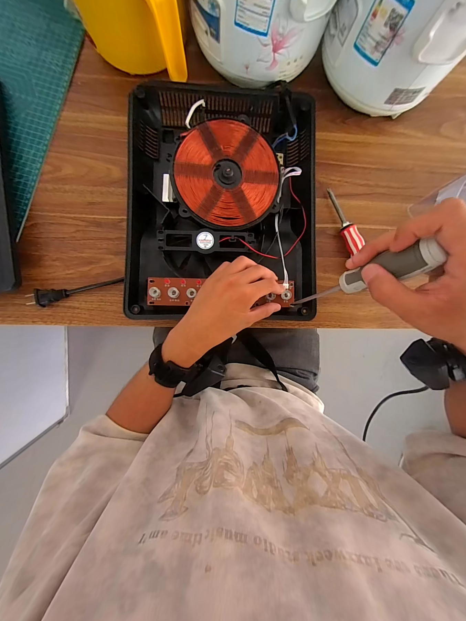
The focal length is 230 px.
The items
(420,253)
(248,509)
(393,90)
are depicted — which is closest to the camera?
(420,253)

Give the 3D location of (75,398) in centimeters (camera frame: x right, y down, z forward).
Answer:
(-74.8, 42.0, 108.6)

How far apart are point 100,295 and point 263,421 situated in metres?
0.316

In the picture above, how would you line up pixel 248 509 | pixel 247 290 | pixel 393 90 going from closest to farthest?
pixel 248 509 → pixel 247 290 → pixel 393 90

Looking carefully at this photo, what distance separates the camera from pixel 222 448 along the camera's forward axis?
237 millimetres

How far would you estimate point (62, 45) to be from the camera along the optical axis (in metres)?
0.367

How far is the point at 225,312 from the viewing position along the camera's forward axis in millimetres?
271

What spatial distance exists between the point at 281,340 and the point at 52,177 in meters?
0.522

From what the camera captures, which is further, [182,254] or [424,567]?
[182,254]

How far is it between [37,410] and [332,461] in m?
1.165

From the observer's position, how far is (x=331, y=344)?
2.090 ft

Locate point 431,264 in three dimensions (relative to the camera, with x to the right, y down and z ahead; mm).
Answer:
(140, -33, 161)

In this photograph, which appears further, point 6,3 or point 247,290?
point 6,3

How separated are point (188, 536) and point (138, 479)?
0.273 feet

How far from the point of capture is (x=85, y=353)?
3.729ft

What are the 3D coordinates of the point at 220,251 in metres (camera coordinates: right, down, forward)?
(-0.019, -0.087, 0.336)

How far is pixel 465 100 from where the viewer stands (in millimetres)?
427

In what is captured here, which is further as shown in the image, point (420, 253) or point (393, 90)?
point (393, 90)

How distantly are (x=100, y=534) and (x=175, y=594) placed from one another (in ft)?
0.253

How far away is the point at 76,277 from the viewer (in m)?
0.357

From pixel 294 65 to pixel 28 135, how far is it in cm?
42.6

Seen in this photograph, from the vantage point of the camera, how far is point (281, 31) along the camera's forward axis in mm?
297

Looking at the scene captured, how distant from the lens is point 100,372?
1210mm
